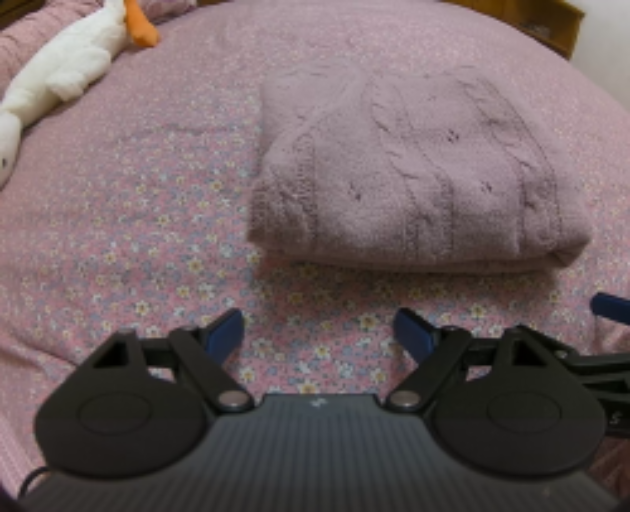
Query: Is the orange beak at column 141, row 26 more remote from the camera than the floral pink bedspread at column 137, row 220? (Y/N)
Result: Y
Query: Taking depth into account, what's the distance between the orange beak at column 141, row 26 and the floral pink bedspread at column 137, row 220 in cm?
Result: 79.1
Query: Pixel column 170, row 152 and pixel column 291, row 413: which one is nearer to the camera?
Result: pixel column 291, row 413
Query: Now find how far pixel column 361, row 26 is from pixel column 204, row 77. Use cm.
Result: 39.0
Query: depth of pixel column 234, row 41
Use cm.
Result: 46.8
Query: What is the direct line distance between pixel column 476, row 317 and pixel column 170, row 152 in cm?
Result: 26.0
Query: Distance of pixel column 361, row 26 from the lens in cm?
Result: 50.5
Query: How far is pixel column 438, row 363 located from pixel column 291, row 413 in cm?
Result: 4.3
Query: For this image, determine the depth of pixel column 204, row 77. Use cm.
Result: 33.4
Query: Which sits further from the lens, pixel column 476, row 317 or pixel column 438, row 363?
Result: pixel column 476, row 317
